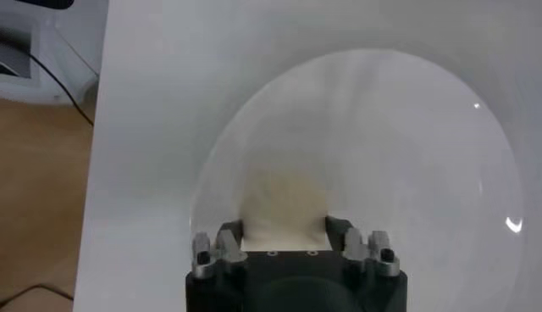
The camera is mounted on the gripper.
Tell me by how much point 410,103 is farther from the camera than point 212,163. Answer: Approx. 0.034 m.
